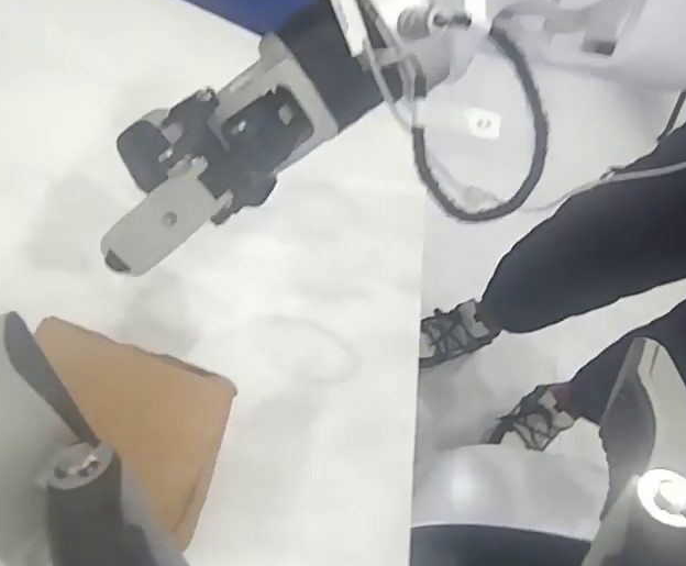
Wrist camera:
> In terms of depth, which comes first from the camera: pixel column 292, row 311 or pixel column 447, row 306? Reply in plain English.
Of pixel column 292, row 311 and pixel column 447, row 306, the lower depth value goes to pixel column 292, row 311.
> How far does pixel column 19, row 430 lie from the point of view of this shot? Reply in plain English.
The camera is separated from pixel column 19, row 430 by 9cm.
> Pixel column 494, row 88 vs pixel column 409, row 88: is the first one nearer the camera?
Nope.
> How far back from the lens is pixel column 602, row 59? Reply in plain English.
The photo places pixel column 602, row 59 at a depth of 27cm.
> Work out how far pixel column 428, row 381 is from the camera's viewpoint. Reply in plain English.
The range from the camera to pixel column 428, row 381 is 125cm.
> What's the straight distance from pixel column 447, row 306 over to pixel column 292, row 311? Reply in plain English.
distance from pixel column 447, row 306 to pixel column 292, row 311 is roughly 108cm
